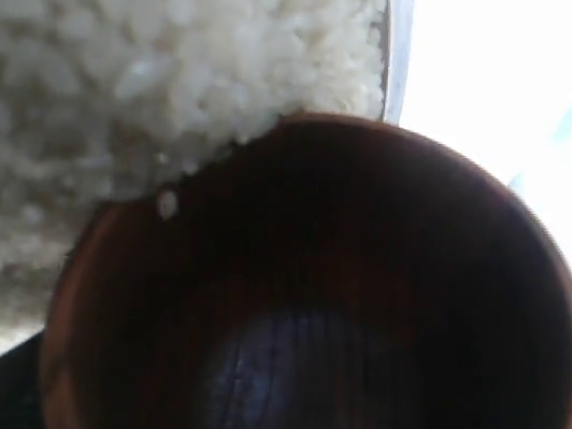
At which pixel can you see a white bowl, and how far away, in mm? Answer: white bowl not found
Depth reading at the wooden cup at pixel (312, 319)? Roughly is fine. Answer: 123 mm
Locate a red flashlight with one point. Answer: can't see any red flashlight
